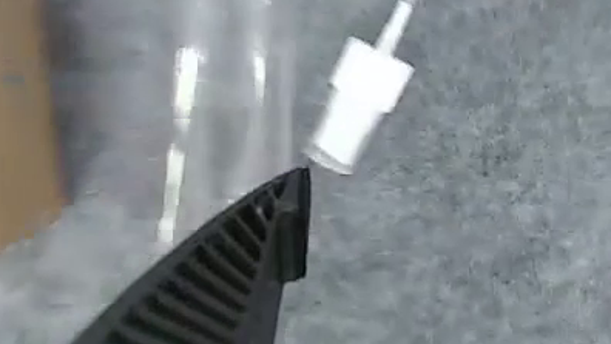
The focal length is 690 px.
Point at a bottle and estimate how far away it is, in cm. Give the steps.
Position in the image: (222, 67)
Opposite edges: (174, 61), (294, 73)
Size in pixels = sqrt((294 - 174)^2 + (73 - 61)^2) = 121 px
Real size ≈ 4.2 cm
Distance = focal length * real size / size in pixels = 690 * 4.2 / 121 = 24.0 cm
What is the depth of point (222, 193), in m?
0.243
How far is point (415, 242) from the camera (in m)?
0.246
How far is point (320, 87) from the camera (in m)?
0.246
